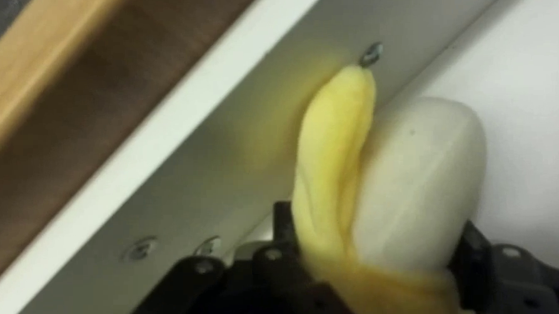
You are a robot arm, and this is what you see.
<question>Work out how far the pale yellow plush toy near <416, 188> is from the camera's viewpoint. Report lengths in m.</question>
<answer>0.133</answer>
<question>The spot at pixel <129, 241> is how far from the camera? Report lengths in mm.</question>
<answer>134</answer>
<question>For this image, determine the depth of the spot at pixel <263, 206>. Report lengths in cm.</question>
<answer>18.3</answer>
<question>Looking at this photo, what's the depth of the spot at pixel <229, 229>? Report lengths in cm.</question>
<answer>17.9</answer>
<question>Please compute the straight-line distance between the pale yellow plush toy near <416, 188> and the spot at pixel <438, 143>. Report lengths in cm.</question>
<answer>1.6</answer>
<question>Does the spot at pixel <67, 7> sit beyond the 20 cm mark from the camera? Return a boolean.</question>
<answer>false</answer>
